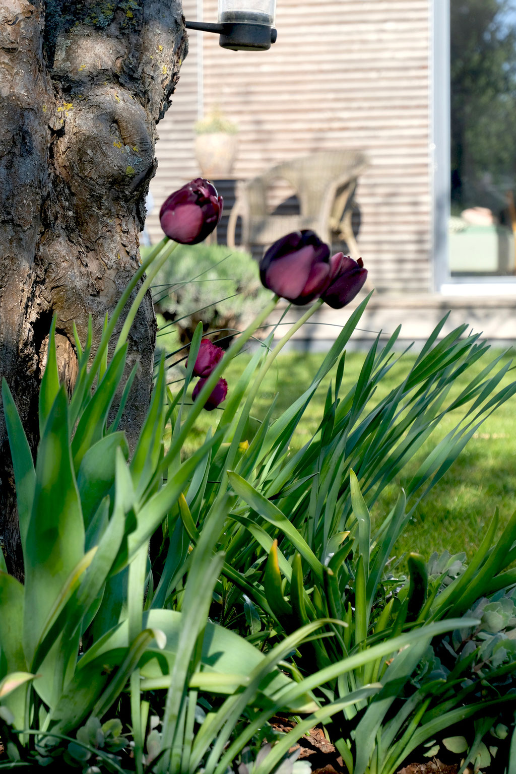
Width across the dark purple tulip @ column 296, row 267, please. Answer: 6.0 cm
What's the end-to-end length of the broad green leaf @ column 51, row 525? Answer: 25.7 cm
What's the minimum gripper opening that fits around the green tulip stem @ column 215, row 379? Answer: 0.8 cm
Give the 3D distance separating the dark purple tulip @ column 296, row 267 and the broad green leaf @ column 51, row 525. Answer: 30.6 cm
